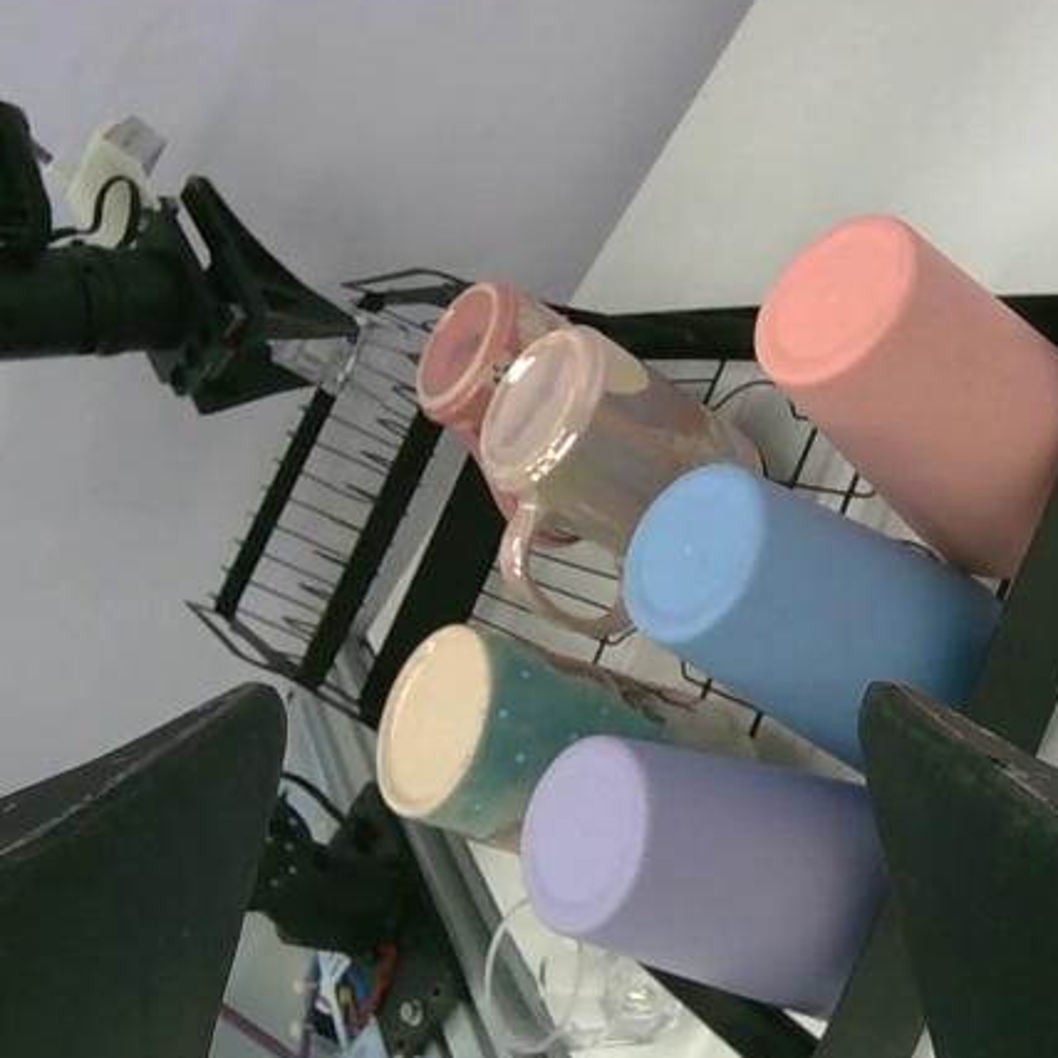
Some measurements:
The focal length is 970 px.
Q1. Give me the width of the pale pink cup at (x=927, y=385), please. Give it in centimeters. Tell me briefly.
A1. Roughly 6.7 cm.

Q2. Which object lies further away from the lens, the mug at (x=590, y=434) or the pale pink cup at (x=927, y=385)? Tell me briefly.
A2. The mug is farther.

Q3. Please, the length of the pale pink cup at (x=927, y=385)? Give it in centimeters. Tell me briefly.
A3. About 11.6 cm, I think.

